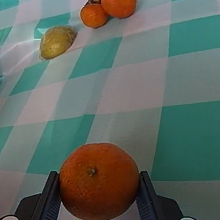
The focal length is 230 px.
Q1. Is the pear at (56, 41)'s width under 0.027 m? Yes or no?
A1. no

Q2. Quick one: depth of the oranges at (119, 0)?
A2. around 0.255 m

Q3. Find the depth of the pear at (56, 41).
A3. around 0.302 m

